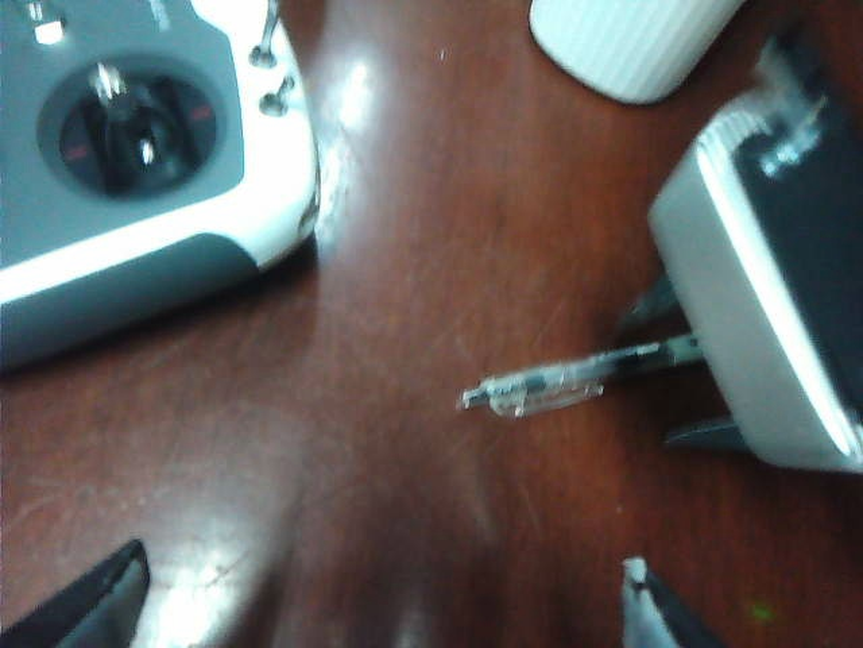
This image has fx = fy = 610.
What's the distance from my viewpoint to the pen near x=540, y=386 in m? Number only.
0.237
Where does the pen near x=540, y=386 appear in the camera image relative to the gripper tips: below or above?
above
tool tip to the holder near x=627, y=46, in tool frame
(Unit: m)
0.089 to the right, 0.055 up and 0.235 forward
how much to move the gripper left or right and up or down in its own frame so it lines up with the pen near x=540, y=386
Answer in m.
0.046 to the right and 0.056 down
